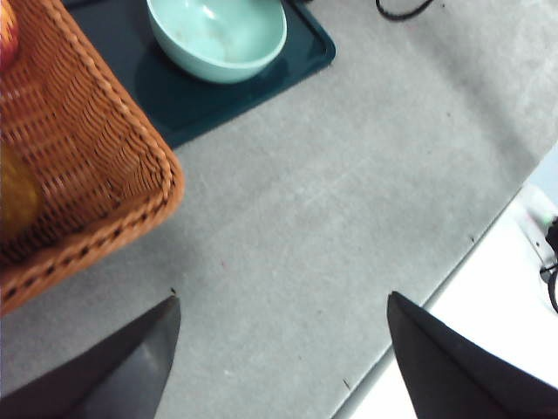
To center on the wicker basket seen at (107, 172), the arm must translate left.
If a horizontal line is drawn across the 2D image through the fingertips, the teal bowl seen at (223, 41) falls above it.
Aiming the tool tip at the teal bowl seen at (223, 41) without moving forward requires 6.3 cm to the left and 9.0 cm up.
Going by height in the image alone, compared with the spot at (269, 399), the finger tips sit higher.
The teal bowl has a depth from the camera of 39.6 cm.
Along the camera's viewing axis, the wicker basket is 29.5 cm out.
